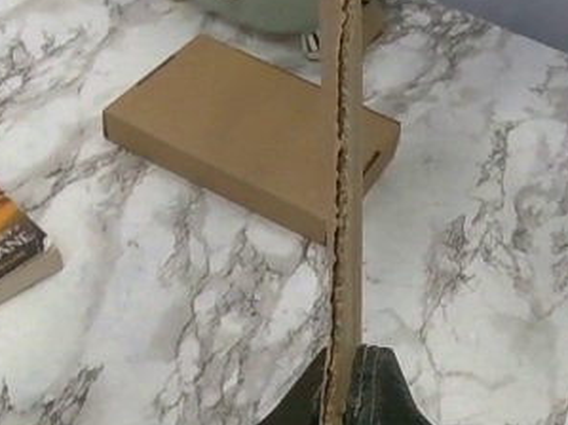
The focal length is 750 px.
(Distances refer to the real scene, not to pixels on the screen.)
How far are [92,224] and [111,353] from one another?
4.47 inches

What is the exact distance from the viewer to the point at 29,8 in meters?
0.741

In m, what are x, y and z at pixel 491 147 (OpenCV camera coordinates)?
(0.191, -0.061, 0.675)

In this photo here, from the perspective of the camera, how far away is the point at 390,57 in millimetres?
749

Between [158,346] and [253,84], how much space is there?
0.248 metres

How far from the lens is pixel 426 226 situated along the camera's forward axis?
60.0cm

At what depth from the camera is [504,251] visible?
0.590m

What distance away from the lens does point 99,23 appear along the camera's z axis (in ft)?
2.416

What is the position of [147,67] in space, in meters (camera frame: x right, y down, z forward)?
(-0.120, -0.129, 0.700)

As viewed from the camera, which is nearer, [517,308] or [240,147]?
[517,308]

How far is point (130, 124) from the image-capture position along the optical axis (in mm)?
602

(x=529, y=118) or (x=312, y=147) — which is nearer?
(x=312, y=147)

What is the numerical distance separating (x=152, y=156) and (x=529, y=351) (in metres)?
0.328

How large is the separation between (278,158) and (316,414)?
0.493 metres

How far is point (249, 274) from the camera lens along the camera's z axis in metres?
0.552

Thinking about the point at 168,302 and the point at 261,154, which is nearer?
the point at 168,302

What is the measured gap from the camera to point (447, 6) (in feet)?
2.719

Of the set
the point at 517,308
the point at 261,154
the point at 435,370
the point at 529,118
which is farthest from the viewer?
the point at 529,118

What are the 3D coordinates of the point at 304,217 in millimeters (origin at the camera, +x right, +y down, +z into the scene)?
(17, 4, 563)

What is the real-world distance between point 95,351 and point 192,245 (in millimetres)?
109

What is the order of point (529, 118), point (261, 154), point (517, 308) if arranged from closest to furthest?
point (517, 308), point (261, 154), point (529, 118)

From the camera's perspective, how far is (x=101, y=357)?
49.7 centimetres

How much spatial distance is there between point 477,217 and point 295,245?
159 mm
